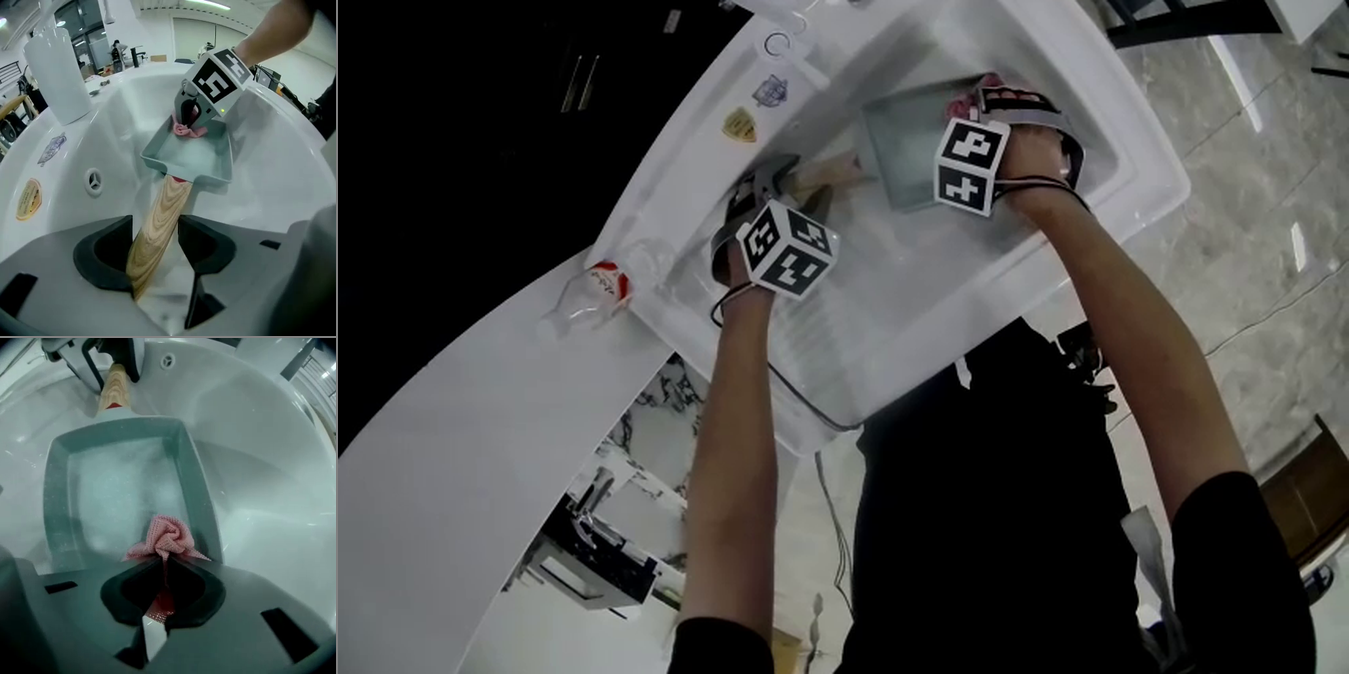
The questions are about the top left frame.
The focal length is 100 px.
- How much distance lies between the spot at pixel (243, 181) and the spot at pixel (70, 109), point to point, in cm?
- ~32.5 centimetres
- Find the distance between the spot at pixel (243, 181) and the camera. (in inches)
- ~7.9 inches
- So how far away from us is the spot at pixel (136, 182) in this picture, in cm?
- ~18.3 centimetres
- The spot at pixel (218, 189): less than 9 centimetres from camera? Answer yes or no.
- no
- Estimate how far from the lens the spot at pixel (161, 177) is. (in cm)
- ~20.5 centimetres
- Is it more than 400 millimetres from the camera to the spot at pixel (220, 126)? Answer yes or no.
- no
